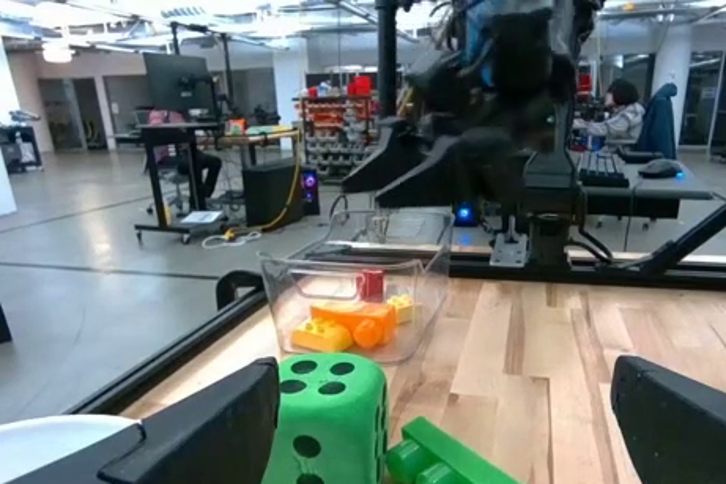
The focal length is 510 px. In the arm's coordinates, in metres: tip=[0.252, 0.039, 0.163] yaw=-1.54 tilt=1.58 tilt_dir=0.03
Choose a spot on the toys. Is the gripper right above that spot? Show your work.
Toys: pixel (432, 475)
Going straight down, the gripper lands: below the picture
Gap right in the picture ≈ 0.002 m
Gap up in the picture ≈ 0.163 m
Picture right, in the arm's axes = (cos(yaw), sin(yaw)) = (cos(-1.54), sin(-1.54)) = (0.031, -1.000)
Picture up, in the arm's axes = (-sin(yaw), cos(yaw)) = (1.000, 0.031)
Move = gap right × picture right + gap up × picture up = 0.002 × (0.031, -1.000) + 0.163 × (1.000, 0.031) = (0.163, 0.003) m
New position = tip + move = (0.252, 0.039) + (0.163, 0.003) = (0.415, 0.042) m
Distance to move = √(0.163² + 0.003²) = 0.163 m
Lined up (within 0.02 m)? 0.163 ≥ 0.02, so no
